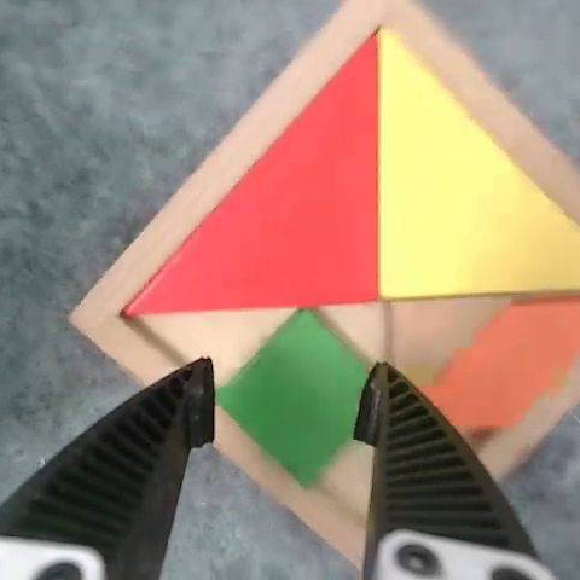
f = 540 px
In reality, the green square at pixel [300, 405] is 1.5 in wide.
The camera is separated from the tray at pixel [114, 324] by 5.9 in.
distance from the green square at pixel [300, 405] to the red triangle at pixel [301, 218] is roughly 2.1 in
